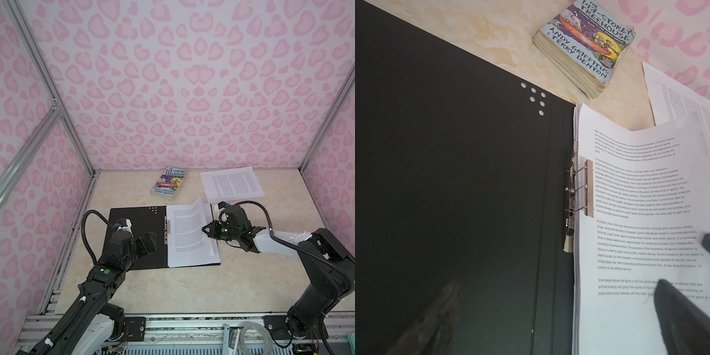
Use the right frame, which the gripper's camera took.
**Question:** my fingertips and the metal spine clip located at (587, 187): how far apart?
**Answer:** Approximately 155 mm.

